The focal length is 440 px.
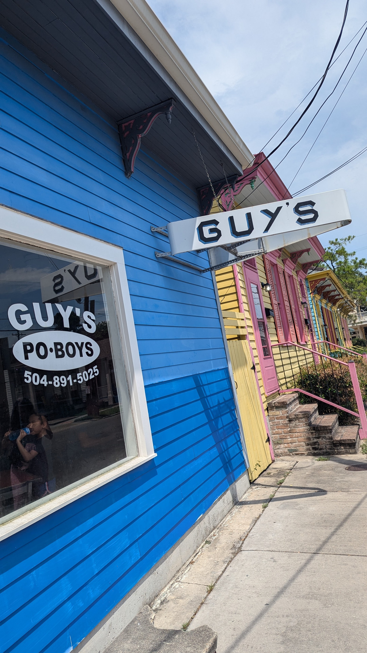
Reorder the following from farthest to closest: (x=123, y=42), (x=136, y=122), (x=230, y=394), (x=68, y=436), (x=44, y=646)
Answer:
(x=230, y=394) > (x=136, y=122) > (x=123, y=42) > (x=68, y=436) > (x=44, y=646)

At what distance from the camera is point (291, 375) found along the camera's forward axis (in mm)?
10617

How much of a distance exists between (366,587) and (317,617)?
0.53m

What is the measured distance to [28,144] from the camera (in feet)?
10.3

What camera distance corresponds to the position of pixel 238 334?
7410mm

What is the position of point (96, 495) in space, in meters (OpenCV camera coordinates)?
(-0.61, 1.18, 3.08)

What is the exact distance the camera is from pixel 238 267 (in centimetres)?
822

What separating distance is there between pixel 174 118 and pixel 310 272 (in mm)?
13982

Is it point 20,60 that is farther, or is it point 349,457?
point 349,457

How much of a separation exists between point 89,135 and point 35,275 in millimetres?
1700

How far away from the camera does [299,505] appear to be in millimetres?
5301

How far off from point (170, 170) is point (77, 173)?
90.8 inches

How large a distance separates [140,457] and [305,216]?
9.42 ft

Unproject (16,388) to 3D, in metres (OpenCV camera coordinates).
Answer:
(-1.00, 0.37, 2.65)

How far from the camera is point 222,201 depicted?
698cm

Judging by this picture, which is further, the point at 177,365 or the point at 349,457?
the point at 349,457

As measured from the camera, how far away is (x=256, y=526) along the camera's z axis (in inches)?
194

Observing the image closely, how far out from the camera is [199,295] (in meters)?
5.99

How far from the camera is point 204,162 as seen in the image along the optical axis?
6.09 metres

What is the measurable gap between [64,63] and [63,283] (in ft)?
6.15

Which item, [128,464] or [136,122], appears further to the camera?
[136,122]

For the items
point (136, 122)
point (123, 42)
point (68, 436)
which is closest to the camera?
point (68, 436)

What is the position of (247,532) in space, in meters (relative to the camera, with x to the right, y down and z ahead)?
(0.70, 2.26, 4.82)
